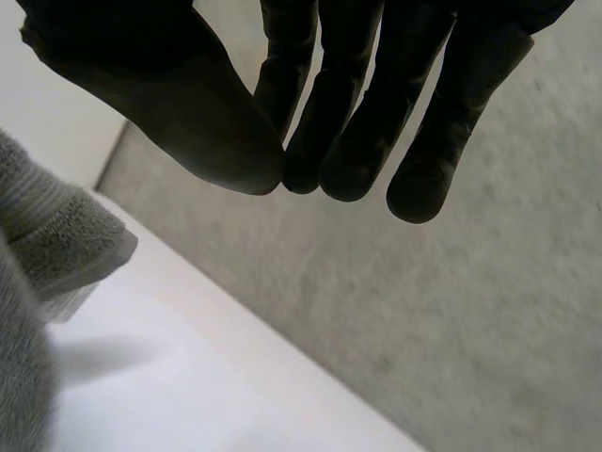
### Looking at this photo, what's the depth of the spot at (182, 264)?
0.764 m

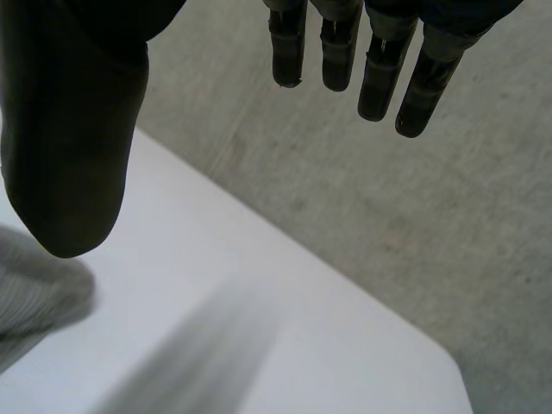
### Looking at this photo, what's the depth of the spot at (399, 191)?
0.657 m

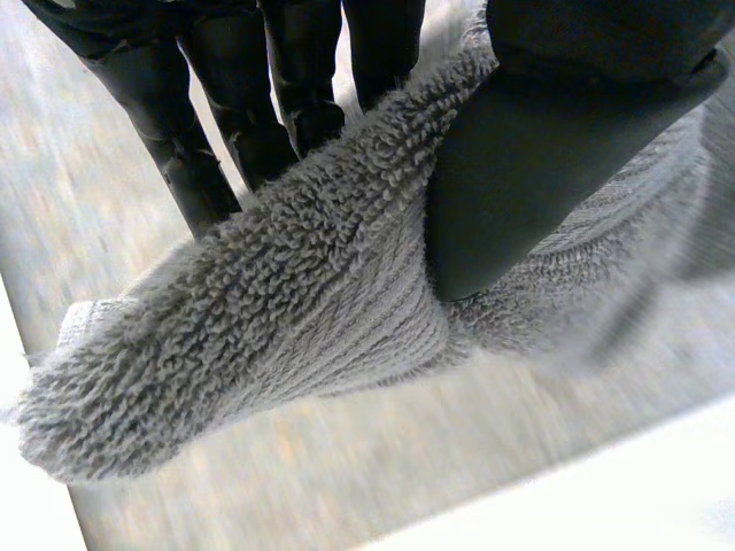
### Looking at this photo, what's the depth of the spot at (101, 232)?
0.571 m

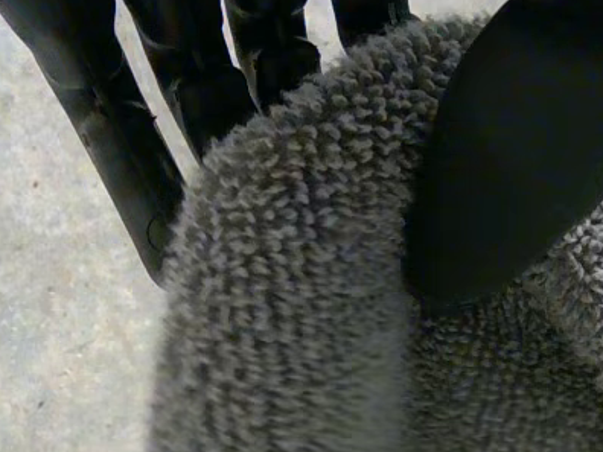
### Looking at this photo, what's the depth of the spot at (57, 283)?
0.645 m

